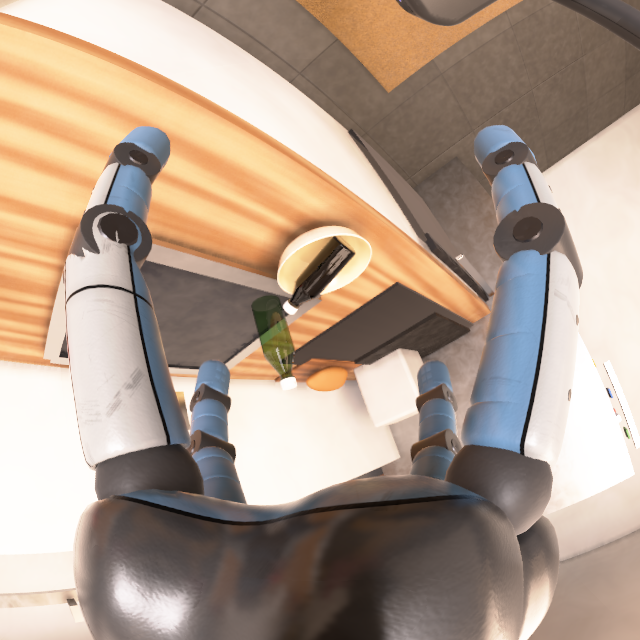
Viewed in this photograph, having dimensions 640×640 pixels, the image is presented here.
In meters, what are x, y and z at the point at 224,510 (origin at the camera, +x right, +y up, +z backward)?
(-0.013, -0.027, -0.040)

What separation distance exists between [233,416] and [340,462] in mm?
543

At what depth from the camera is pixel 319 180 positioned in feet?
1.636

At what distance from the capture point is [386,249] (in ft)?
2.418

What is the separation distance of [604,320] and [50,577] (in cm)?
303.0

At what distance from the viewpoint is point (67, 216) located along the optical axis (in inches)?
14.67

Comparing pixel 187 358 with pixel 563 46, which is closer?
pixel 187 358

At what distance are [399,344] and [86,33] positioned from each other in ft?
4.426

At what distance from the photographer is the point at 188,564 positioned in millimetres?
30

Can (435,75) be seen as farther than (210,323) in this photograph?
Yes

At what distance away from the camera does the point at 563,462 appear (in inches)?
45.04

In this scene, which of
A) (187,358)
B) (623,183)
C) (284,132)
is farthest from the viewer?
(623,183)

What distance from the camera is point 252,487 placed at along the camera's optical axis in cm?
97.4

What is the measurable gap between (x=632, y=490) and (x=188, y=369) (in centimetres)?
270.0

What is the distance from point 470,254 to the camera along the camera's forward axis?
1.607 meters

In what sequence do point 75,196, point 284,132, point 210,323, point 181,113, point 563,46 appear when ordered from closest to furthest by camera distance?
1. point 181,113
2. point 75,196
3. point 284,132
4. point 210,323
5. point 563,46

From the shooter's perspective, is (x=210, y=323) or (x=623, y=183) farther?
(x=623, y=183)

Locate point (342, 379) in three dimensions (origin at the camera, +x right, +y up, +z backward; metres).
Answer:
(0.094, -0.249, -1.373)

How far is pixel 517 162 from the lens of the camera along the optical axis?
0.072 metres

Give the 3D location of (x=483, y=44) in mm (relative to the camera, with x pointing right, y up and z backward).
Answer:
(762, 1284, -1037)

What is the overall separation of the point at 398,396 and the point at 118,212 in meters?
1.381

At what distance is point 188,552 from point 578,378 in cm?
166.5

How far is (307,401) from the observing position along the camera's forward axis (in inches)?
55.07
